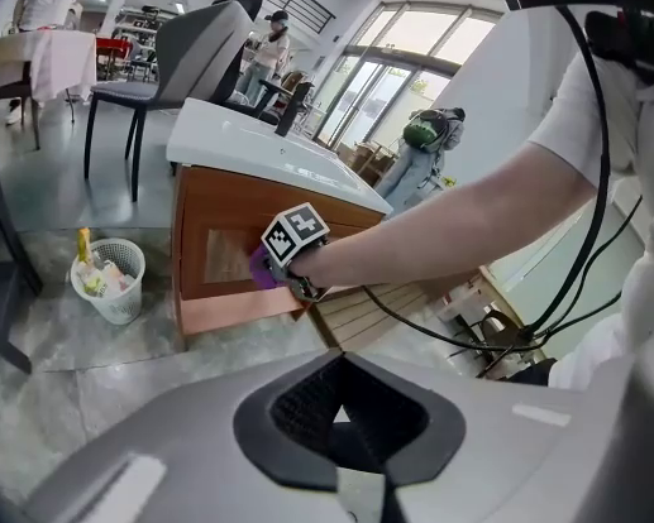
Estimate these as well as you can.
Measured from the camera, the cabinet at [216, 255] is 16.0 inches away.
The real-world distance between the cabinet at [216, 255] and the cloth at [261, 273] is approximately 4.4 inches.
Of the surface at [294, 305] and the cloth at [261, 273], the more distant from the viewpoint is the surface at [294, 305].
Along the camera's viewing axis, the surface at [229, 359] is 29.3 inches out.
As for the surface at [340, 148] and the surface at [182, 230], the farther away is the surface at [340, 148].
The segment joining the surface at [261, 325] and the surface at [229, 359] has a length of 9.3 inches.
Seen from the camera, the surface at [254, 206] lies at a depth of 14.4 inches.
